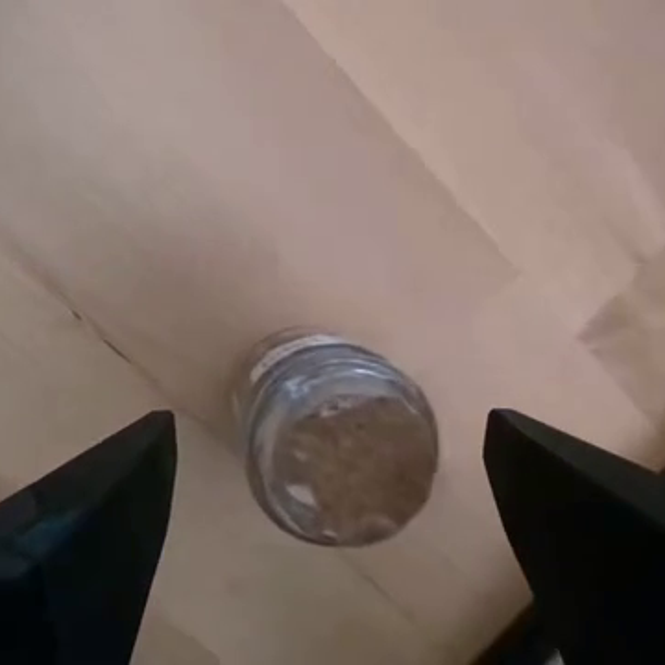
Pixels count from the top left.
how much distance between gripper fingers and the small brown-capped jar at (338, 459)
0.009 metres.
